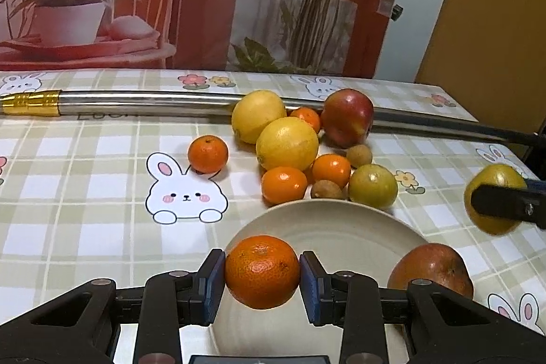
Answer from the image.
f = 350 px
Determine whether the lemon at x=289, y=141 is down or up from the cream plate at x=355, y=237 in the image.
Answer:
up
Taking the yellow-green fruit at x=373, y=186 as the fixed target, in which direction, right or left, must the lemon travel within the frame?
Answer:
right
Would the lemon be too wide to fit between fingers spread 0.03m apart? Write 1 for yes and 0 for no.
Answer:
1
